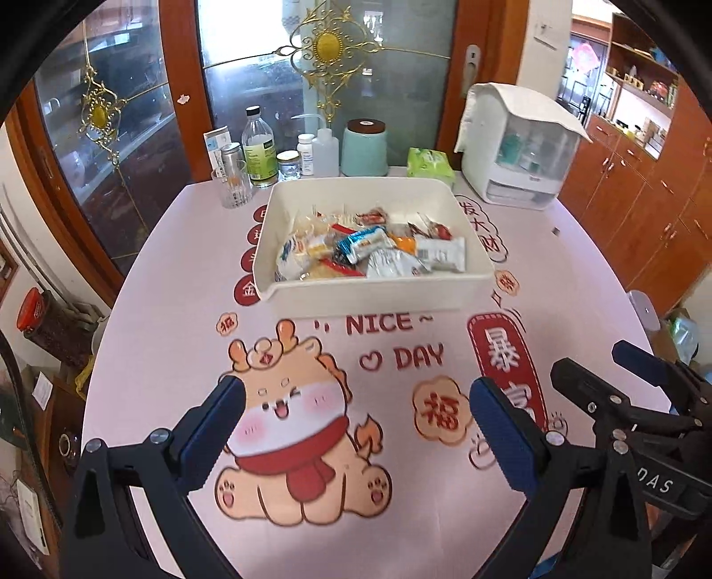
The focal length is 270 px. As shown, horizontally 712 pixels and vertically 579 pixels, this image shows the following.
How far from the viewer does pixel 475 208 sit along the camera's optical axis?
56.2 cm

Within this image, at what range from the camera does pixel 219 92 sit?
18.00 inches

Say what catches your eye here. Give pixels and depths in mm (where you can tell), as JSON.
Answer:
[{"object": "green tissue pack", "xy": [429, 162], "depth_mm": 543}, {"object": "glass", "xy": [231, 189]}, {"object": "mint canister", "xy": [364, 149], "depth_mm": 540}, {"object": "white cabinet-like box", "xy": [518, 156], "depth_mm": 482}, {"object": "white rectangular bin", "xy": [378, 296], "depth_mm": 345}]

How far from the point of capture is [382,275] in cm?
34.6

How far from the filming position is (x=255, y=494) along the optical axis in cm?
24.2

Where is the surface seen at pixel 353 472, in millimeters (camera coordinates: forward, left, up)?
(265, 1, -191)

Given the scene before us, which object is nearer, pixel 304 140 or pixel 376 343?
pixel 376 343

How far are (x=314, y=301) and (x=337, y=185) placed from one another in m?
0.24

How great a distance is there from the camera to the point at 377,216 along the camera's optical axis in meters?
0.44

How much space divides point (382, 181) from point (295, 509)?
51.4 centimetres

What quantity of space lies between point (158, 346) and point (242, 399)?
13.99 inches

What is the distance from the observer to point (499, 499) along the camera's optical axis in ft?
0.77

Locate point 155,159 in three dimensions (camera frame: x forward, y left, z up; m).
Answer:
(1.294, 1.338, 0.957)

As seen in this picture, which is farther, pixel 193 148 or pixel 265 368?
pixel 193 148

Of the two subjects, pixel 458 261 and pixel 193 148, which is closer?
pixel 458 261

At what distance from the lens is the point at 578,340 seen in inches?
14.33

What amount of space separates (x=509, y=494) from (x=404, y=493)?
0.460 ft

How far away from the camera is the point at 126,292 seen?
1.328 feet
